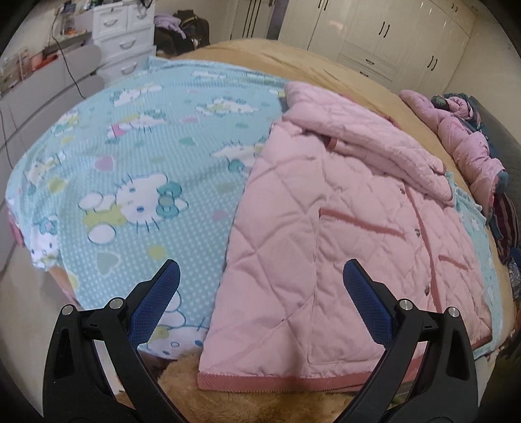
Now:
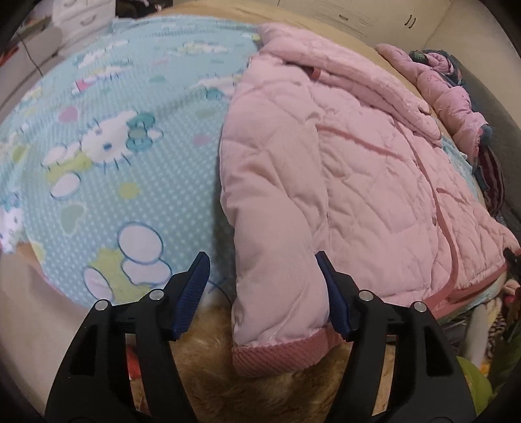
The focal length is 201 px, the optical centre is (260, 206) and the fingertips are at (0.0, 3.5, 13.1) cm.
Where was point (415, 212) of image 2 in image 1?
[404, 287]
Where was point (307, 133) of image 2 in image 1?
[304, 225]
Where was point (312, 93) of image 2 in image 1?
[324, 168]
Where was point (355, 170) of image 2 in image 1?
[347, 254]
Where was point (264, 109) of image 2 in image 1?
[273, 198]
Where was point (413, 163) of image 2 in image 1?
[414, 234]
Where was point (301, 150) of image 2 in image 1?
[293, 244]
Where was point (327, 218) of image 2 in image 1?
[313, 297]
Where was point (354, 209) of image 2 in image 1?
[338, 290]
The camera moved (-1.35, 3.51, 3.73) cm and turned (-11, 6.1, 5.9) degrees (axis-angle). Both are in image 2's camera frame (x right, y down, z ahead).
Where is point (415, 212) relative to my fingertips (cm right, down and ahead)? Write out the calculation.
In image 1: (404, 287)
Lens distortion: noticeable, but triangulation still works here
Corrected for the turn = (404, 287) rotated by (11, -6.1, -5.9) degrees = (373, 229)
Shift in x = 373 - 415 = -42 px
Pixels from centre = 373 - 260 = 113 px
Depth = (focal length · move right - pixels from centre · move ahead) / shift = (201 · (-1.35) - 113 · 3.73) / (-42) = (-271.35 - 421.49) / (-42) = -692.84 / (-42) = 16.5 cm
Right of the camera ≈ 16.4 cm
Down from the camera ≈ 0.6 cm
From the fingertips = (right, down, depth) - fingertips = (16.4, 0.6, 16.5) - (0.0, 3.5, 13.1) = (16.4, -2.9, 3.4) cm
Between the fingers? no
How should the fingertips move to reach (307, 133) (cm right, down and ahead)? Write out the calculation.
In image 1: (304, 225)
Lens distortion: too large to triangulate
Depth ≈ 16.1 cm
Right of the camera ≈ 4.0 cm
Down from the camera ≈ -6.3 cm
From the fingertips = (right, down, depth) - fingertips = (4.0, -6.3, 16.1) - (0.0, 3.5, 13.1) = (4.0, -9.8, 3.0) cm
Between the fingers? no
